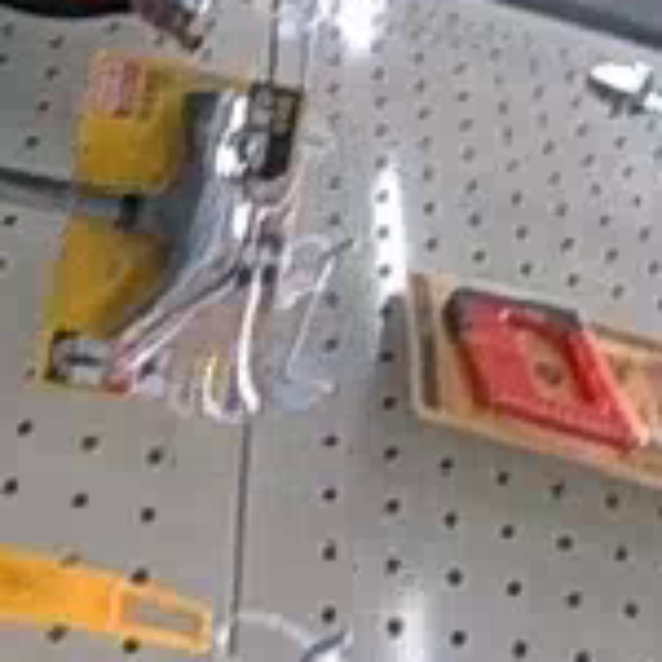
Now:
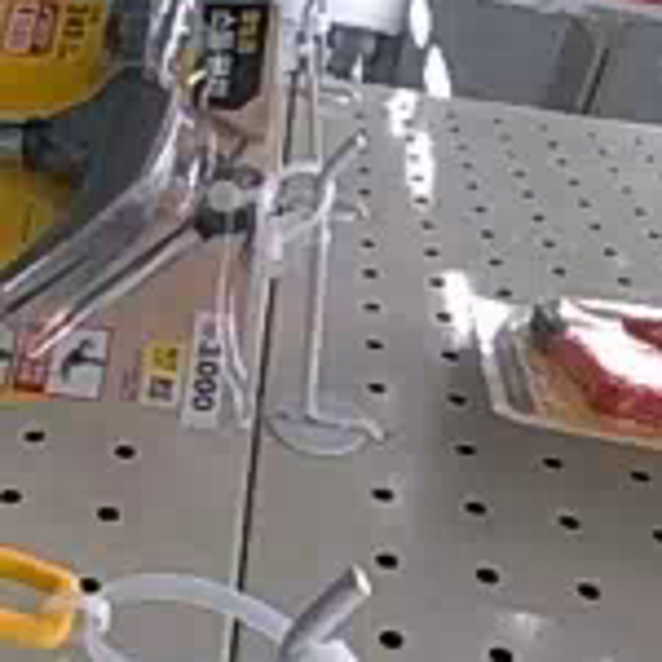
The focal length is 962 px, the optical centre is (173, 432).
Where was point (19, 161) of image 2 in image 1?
[114, 222]
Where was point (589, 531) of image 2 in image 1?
[458, 474]
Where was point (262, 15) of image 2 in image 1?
[295, 102]
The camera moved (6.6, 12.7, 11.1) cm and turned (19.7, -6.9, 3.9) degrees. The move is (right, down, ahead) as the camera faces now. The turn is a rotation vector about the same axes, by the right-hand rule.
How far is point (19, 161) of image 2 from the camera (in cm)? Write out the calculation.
In image 1: (114, 222)
Lens distortion: small
Corrected for the turn = (114, 222) rotated by (-19.7, 6.9, -3.9) degrees = (228, 557)
Shift in y = 557 - 161 = 396 px
Pixels from centre = 557 - 432 = 125 px
Depth = (focal length * move down - pixels from centre * move ahead) / shift = (962 * 12.7 - 125 * 11.1) / 396 = (12217.4 - 1387.5) / 396 = 10829.9 / 396 = 27.3 cm
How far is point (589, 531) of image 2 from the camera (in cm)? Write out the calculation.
In image 1: (458, 474)
Lens distortion: small
Corrected for the turn = (458, 474) rotated by (-19.7, 6.9, -3.9) degrees = (633, 808)
Shift in y = 808 - 531 = 277 px
Pixels from centre = 808 - 432 = 376 px
Depth = (focal length * move down - pixels from centre * move ahead) / shift = (962 * 12.7 - 376 * 11.1) / 277 = (12217.4 - 4173.6) / 277 = 8043.8 / 277 = 29.0 cm
